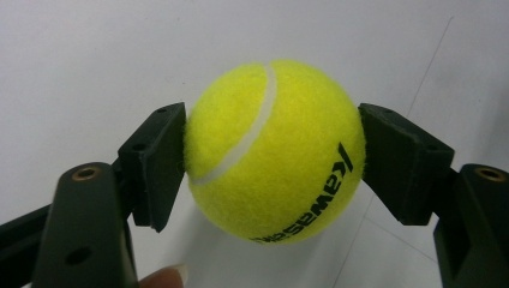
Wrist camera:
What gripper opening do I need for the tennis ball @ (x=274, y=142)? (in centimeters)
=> about 6.5 cm
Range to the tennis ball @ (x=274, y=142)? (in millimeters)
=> about 78 mm
